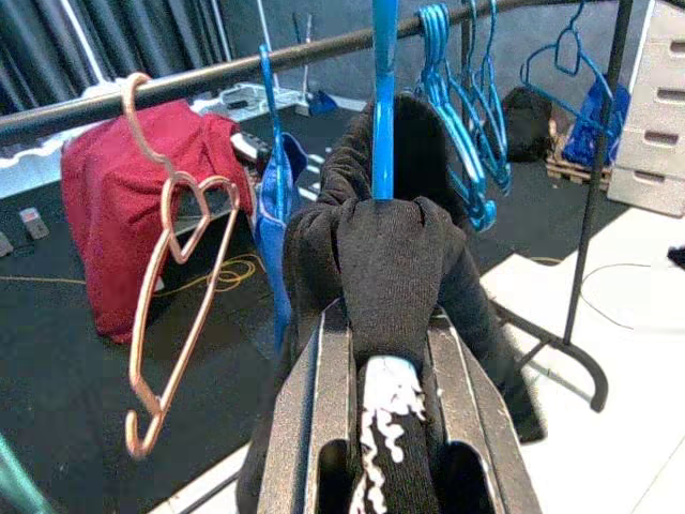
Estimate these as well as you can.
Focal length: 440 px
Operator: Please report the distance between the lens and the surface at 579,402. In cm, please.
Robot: 99.5
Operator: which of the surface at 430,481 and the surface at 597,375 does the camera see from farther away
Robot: surface at 597,375
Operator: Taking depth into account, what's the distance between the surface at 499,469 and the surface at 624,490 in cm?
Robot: 100.5
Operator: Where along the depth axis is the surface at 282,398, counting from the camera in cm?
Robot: 7.3
